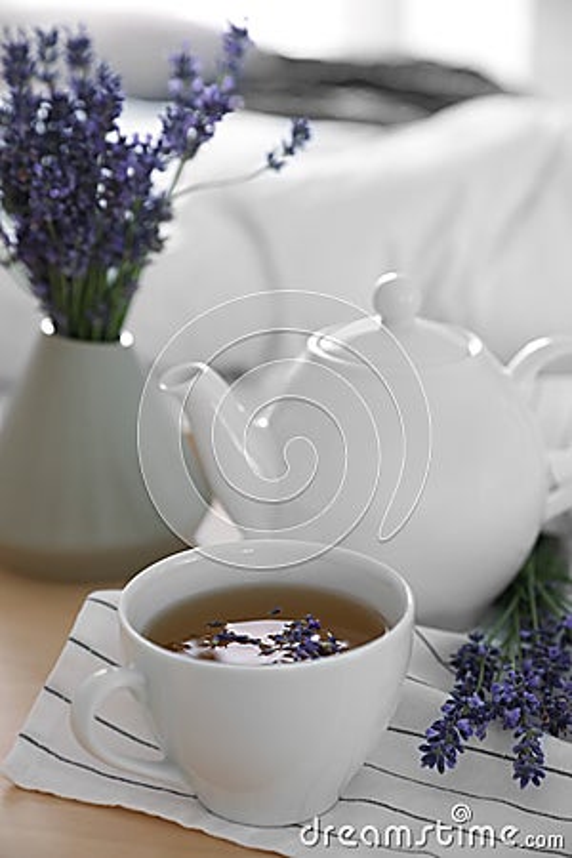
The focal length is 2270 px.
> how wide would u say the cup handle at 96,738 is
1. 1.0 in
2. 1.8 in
1
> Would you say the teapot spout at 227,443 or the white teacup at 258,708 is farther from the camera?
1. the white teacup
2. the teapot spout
2
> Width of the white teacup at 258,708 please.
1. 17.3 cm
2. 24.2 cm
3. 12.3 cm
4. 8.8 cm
3
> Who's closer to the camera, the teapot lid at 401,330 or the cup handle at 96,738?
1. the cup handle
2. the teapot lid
1
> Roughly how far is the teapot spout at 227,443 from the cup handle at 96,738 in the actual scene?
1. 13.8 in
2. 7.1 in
2
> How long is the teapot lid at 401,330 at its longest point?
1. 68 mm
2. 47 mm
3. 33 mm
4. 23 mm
1
